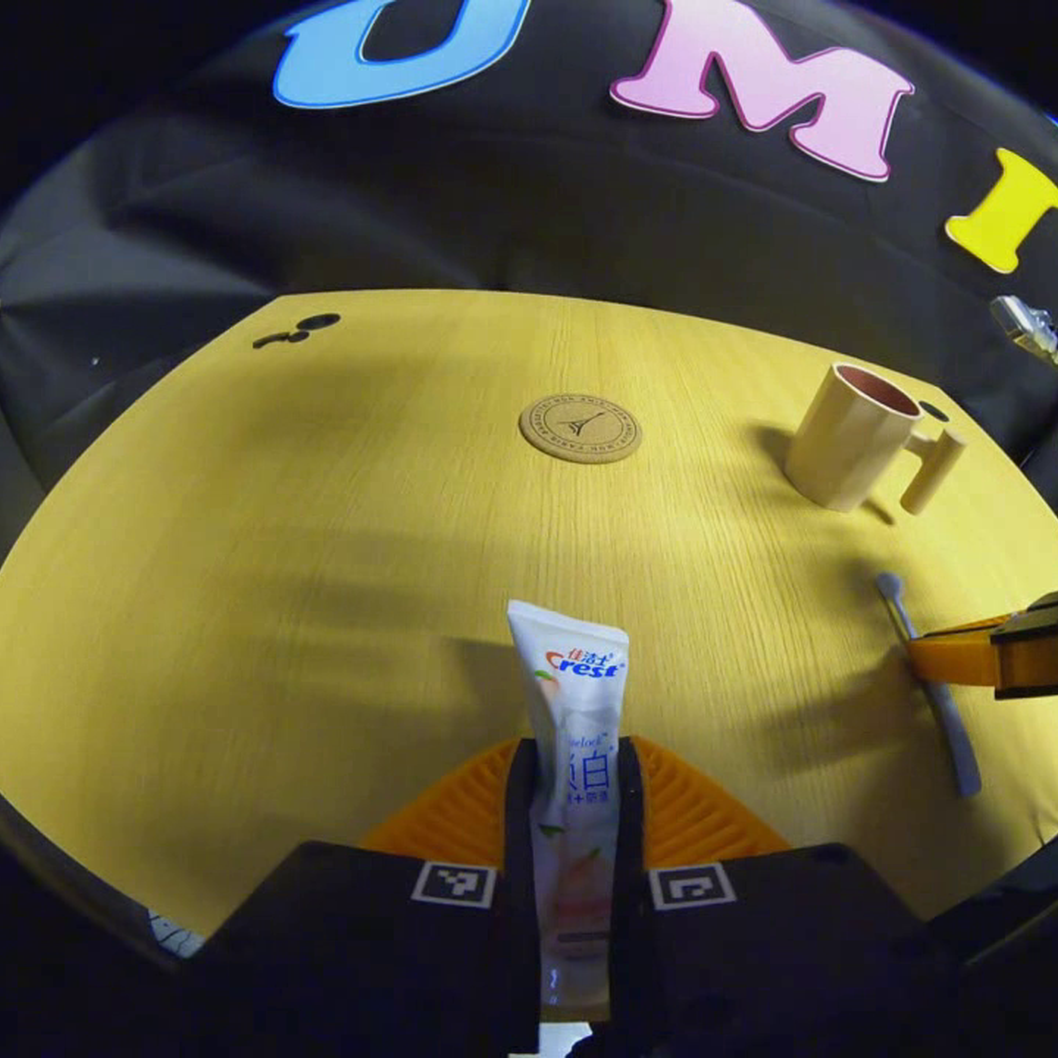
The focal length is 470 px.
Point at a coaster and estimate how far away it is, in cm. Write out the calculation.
Position in the image: (579, 426)
Edge pixels: (520, 429), (641, 429)
Span in pixels = 641 - 520 = 121 px
True span: about 9.4 cm
Depth = focal length * true span / span in pixels = 470 * 9.4 / 121 = 36.5 cm
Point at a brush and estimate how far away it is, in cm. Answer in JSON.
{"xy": [935, 692], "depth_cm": 21.6}
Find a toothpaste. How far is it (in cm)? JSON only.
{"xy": [575, 766], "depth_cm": 11.6}
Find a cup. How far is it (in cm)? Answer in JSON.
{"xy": [854, 435], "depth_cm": 28.8}
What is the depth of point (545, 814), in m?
0.101
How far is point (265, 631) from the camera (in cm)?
18.7
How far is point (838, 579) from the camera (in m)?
0.277
